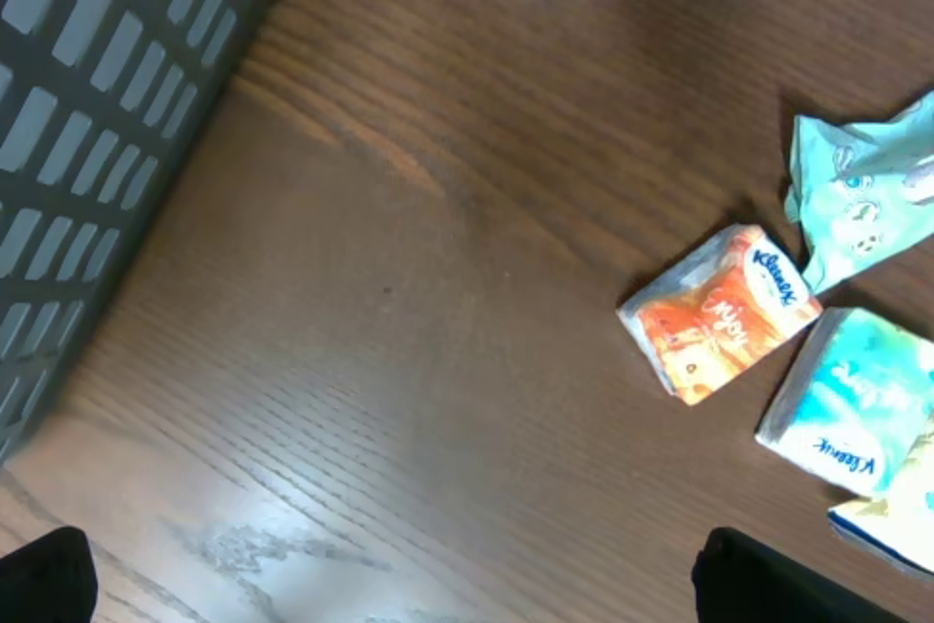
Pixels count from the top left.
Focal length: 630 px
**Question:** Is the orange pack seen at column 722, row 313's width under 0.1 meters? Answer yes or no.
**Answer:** yes

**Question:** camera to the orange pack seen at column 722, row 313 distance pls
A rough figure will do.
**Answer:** I'd say 11 inches.

